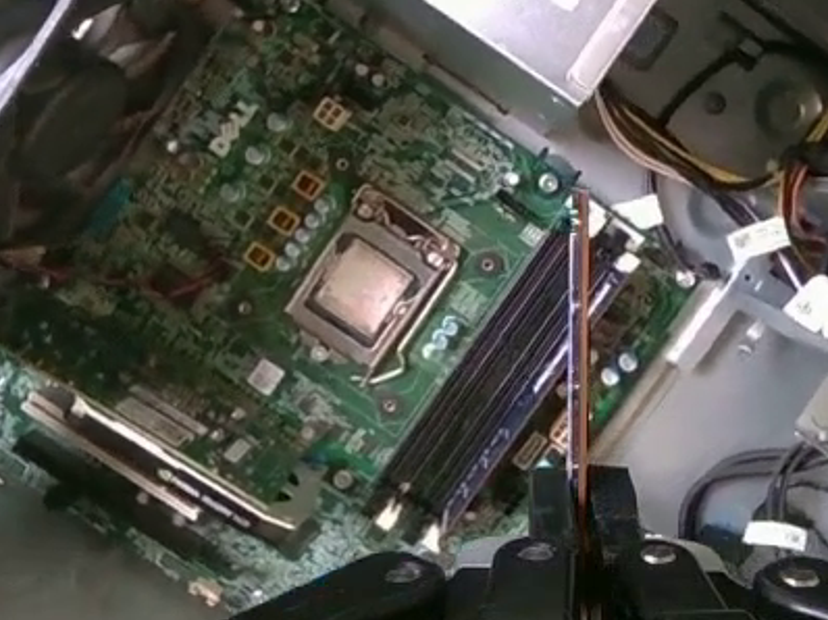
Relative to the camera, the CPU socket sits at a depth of 349 millimeters.
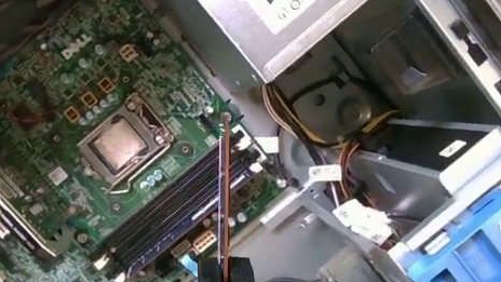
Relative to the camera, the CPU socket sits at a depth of 349 millimeters.
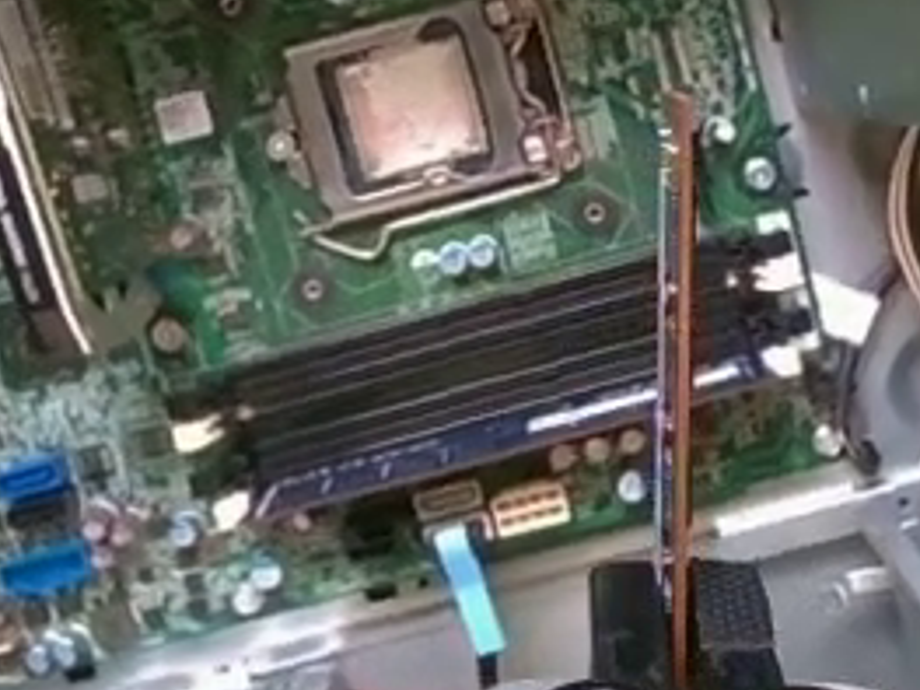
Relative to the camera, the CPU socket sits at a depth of 349 millimeters.
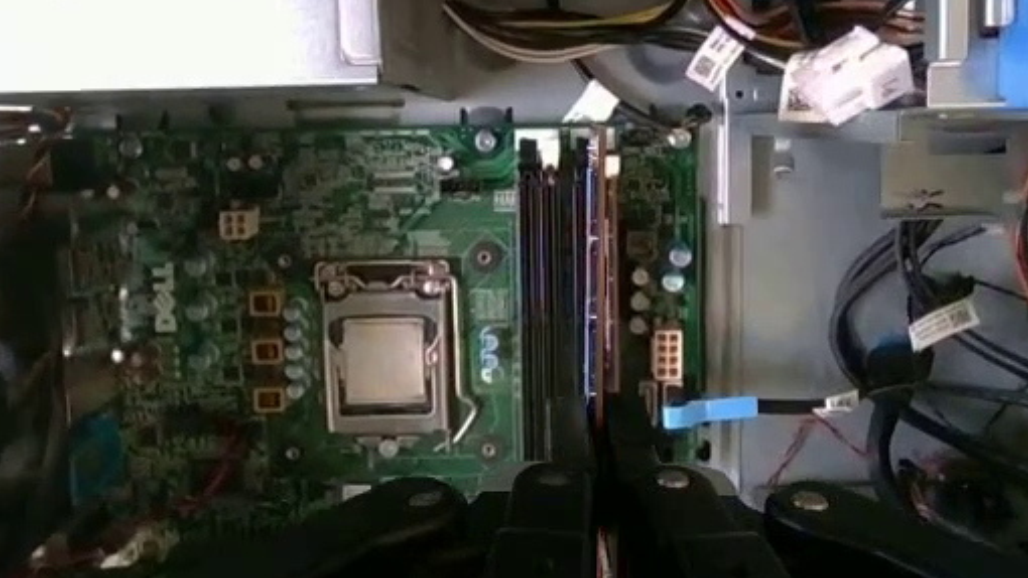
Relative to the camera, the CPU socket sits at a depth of 298 millimeters.
